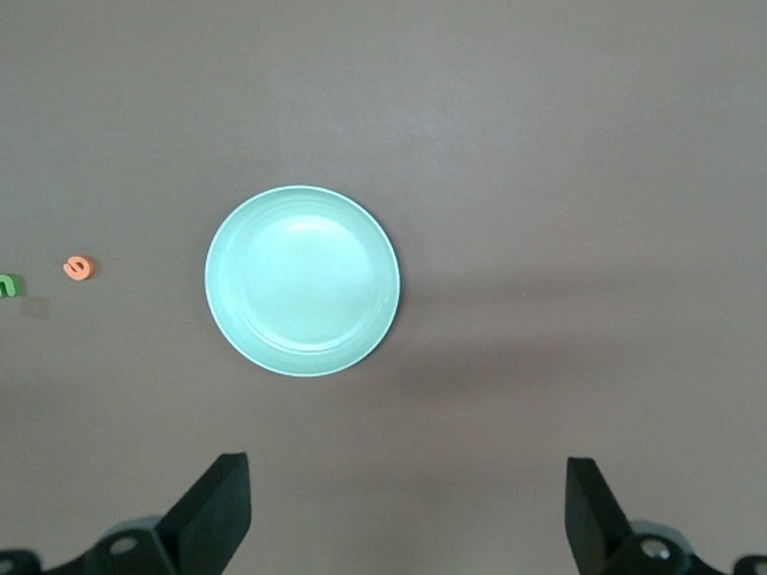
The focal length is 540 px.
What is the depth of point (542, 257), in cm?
57.2
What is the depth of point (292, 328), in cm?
57.7
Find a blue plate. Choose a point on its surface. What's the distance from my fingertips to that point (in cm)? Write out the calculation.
Where the fingertips would meet: pixel (412, 468), depth ≈ 16.4 cm
Blue plate: pixel (300, 274), depth ≈ 56.9 cm
Forward = object depth - fingertip depth = 56.9 - 16.4 = 40.5 cm
Right of the fingertips ≈ -14.5 cm
Down from the fingertips ≈ -5.8 cm
Total distance = √(forward² + right² + down²) = √(40.5² + (-14.5)² + (-5.8)²) = 43.4 cm
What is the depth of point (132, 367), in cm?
58.5
